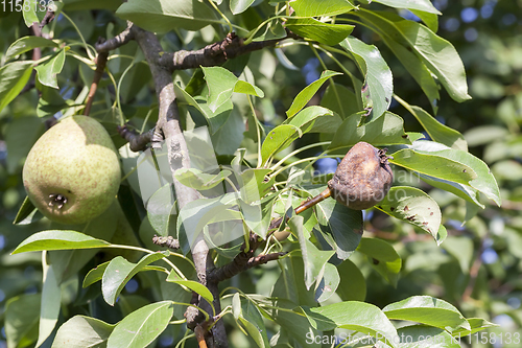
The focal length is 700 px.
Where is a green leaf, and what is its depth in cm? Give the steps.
Location: (425, 50)
Edge pixels: (361, 9), (470, 96)
Size in pixels = √((470 - 361)² + (96 - 9)²) = 139 px
Actual size ≈ 9.8 cm
Distance = focal length · actual size / size in pixels = 700 · 9.8 / 139 = 49.4 cm
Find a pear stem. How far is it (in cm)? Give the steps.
Location: (303, 207)
Edge pixels: (268, 228), (331, 191)
Size in pixels = √((331 - 268)² + (228 - 191)²) = 73 px
Actual size ≈ 4.3 cm
Distance = focal length · actual size / size in pixels = 700 · 4.3 / 73 = 41.2 cm
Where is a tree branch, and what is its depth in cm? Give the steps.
Location: (214, 52)
Edge pixels: (159, 64), (295, 36)
Size in pixels = √((295 - 159)² + (64 - 36)²) = 139 px
Actual size ≈ 9.6 cm
Distance = focal length · actual size / size in pixels = 700 · 9.6 / 139 = 48.3 cm
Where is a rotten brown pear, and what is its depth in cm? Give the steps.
Location: (361, 178)
Edge pixels: (343, 204), (380, 149)
Size in pixels = √((380 - 343)² + (204 - 149)²) = 66 px
Actual size ≈ 3.8 cm
Distance = focal length · actual size / size in pixels = 700 · 3.8 / 66 = 40.3 cm
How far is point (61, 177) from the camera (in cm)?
47.8
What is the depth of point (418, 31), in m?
0.49
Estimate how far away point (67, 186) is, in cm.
47.9
